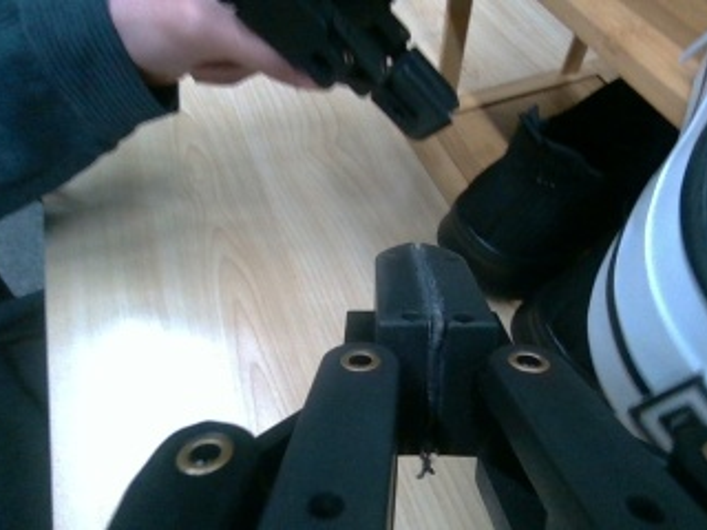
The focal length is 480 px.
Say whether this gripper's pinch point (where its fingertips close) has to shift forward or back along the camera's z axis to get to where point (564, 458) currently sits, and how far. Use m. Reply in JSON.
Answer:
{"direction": "back", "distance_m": 0.058}

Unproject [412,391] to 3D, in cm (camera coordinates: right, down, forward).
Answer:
(1.0, 2.2, 8.4)

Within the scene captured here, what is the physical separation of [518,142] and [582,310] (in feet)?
0.311

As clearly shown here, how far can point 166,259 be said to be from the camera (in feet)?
1.175

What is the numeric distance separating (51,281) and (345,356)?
34.8cm

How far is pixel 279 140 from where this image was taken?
0.425m

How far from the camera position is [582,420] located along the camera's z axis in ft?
0.199

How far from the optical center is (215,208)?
0.384 m

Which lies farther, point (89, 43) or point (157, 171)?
point (157, 171)

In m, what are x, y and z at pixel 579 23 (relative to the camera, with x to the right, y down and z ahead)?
(0.093, -0.099, 0.192)

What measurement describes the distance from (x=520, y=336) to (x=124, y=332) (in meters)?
0.258

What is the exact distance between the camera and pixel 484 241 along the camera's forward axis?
0.295m

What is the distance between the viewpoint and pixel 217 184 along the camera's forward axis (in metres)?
0.398

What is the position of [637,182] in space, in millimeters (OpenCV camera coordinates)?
(151, -44, 249)

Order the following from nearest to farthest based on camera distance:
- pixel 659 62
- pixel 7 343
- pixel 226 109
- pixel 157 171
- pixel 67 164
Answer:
pixel 659 62 → pixel 67 164 → pixel 7 343 → pixel 157 171 → pixel 226 109

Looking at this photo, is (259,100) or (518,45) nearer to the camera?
(259,100)

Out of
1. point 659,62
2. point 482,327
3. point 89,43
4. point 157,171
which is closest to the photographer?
point 482,327

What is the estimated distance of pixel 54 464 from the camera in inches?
11.11

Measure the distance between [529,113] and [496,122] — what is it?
18.7 centimetres

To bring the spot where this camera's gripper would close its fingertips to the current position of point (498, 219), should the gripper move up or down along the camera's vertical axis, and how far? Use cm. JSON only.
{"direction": "up", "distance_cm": 3.3}

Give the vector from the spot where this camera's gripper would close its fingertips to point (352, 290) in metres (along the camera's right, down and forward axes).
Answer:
(-0.013, 0.012, 0.229)

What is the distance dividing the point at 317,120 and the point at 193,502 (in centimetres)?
41.8

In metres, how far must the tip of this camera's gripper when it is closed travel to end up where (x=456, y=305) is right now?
0.026

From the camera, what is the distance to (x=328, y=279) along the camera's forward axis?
1.139ft

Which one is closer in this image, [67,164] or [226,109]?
[67,164]

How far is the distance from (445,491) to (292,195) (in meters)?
0.242

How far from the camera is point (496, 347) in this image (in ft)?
0.265
